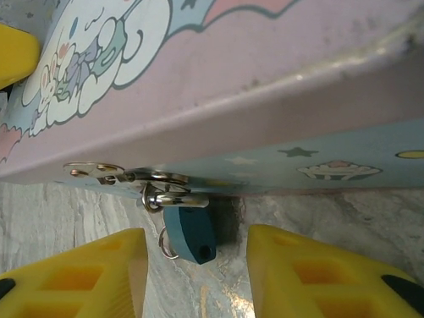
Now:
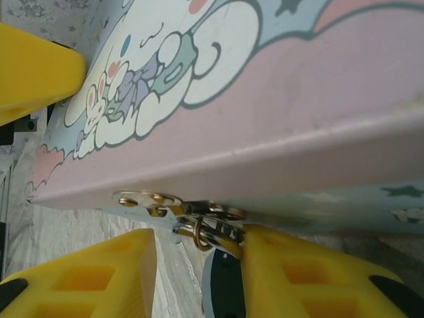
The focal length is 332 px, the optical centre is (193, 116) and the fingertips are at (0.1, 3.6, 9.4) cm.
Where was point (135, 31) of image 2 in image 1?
[82, 14]
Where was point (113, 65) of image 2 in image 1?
[63, 47]
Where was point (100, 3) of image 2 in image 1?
out of view
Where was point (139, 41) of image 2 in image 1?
[84, 24]
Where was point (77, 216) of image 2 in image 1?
[46, 198]
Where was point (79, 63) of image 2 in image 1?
[33, 44]
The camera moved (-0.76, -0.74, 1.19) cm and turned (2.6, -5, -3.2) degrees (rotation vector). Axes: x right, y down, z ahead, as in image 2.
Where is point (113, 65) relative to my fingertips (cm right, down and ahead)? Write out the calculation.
In image 1: (63, 47)
Lens distortion: small
Without the rotation = (63, 47) rotated by (-2.6, 5, 3.2) degrees = (100, 58)
Parallax in x = 100 - 113 = -13 px
Pixels from centre = 100 - 193 = -93 px
Depth = (focal length × move right - pixels from centre × move ahead) / parallax = (332 × (-0.76) - (-93) × 1.19) / (-13) = (-252.32 - (-110.67)) / (-13) = -141.65 / (-13) = 10.9 cm
Right of the camera = (x - centre x) × depth / focal length = (113 - 193) × 10.9 / 332 = -2.6 cm
Down from the camera = (y - centre y) × depth / focal length = (65 - 116) × 10.9 / 332 = -1.7 cm
From the fingertips = (right, down, depth) - fingertips = (-2.6, -1.7, 10.9) - (0.1, 3.6, 9.4) = (-2.7, -5.3, 1.5) cm
Between the fingers? no
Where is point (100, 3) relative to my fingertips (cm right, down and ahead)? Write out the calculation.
In image 1: out of view, so can't triangulate
Estimated depth ≈ 15.5 cm
Right of the camera = (x - centre x) × depth / focal length = (100 - 193) × 15.5 / 332 = -4.3 cm
Down from the camera = (y - centre y) × depth / focal length = (3 - 116) × 15.5 / 332 = -5.3 cm
From the fingertips = (right, down, depth) - fingertips = (-4.3, -5.3, 15.5) - (0.1, 3.6, 9.4) = (-4.4, -8.9, 6.1) cm
Between the fingers? no
